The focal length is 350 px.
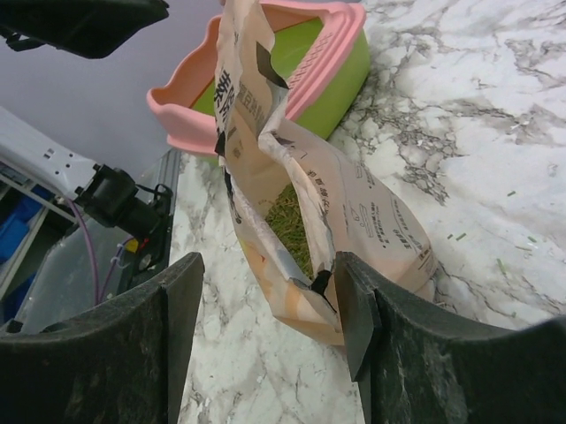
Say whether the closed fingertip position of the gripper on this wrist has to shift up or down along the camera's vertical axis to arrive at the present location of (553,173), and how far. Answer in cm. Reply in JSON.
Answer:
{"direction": "up", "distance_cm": 4.9}

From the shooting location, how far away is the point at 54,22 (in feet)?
0.657

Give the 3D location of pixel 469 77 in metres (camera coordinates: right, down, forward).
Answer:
(0.205, -0.152, 0.383)

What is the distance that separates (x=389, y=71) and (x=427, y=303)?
46.5 cm

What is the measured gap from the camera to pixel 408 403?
0.227 feet

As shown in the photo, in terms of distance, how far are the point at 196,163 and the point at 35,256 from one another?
7.405 feet

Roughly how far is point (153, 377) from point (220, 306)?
342 millimetres

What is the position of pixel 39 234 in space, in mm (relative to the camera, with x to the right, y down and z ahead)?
(-1740, 149, 2442)

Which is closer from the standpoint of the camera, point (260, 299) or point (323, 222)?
point (323, 222)

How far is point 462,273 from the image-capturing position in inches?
10.48

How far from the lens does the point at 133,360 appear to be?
0.075 m

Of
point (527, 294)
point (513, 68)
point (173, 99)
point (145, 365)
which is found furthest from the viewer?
point (173, 99)

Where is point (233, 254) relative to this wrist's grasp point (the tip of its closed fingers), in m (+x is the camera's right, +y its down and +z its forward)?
(-0.062, 0.037, 0.314)

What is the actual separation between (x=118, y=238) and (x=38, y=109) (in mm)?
336

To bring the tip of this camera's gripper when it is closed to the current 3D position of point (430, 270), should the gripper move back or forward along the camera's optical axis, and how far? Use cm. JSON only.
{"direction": "forward", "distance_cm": 9.1}

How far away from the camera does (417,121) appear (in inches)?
15.46

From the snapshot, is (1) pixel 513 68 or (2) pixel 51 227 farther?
(2) pixel 51 227

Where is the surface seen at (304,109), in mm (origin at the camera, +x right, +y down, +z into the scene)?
(24, -124, 417)

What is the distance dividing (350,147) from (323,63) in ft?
0.351

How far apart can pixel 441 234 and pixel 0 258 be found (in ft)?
8.795

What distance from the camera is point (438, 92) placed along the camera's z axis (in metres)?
0.400

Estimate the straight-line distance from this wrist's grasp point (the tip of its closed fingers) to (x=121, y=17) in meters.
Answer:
0.159

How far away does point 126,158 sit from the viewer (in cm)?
87.1

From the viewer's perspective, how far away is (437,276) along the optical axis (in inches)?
10.88

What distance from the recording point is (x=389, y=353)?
3.07 inches

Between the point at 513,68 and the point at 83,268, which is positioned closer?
the point at 513,68

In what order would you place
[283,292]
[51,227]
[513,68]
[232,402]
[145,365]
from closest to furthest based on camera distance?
1. [145,365]
2. [283,292]
3. [232,402]
4. [513,68]
5. [51,227]
